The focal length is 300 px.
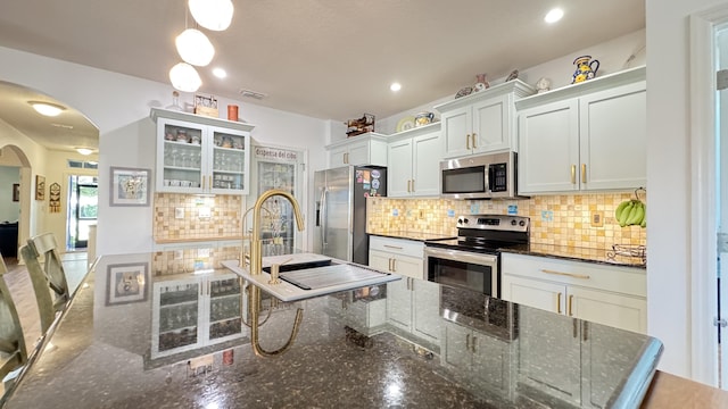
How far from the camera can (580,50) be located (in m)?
2.52

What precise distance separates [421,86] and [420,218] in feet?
5.24

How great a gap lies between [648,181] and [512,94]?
135 cm

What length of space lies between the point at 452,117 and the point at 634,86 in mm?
1375

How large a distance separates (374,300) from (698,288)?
60.8 inches

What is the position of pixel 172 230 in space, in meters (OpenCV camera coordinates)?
(-2.16, 0.29, 3.40)

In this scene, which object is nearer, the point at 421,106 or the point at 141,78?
the point at 141,78

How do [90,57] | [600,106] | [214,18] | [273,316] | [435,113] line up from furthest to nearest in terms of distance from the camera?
[435,113] → [90,57] → [600,106] → [214,18] → [273,316]

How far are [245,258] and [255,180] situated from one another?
2877mm

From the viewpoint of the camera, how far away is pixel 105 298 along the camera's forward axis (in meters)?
0.95

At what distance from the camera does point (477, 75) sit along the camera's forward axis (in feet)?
9.83

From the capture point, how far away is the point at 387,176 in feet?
13.1

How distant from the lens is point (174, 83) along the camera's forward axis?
71.4 inches

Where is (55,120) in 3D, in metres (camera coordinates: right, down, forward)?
(-4.85, -1.31, 4.75)

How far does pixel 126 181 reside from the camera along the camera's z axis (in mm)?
3139

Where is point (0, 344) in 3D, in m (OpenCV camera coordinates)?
(-1.35, 0.52, 1.12)

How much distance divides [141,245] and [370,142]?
2809 mm

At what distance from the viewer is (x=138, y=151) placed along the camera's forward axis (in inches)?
126

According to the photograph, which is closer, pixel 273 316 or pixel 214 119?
pixel 273 316

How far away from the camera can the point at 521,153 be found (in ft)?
8.44

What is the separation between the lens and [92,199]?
803cm

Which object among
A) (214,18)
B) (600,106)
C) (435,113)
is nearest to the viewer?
(214,18)

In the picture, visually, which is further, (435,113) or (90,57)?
(435,113)
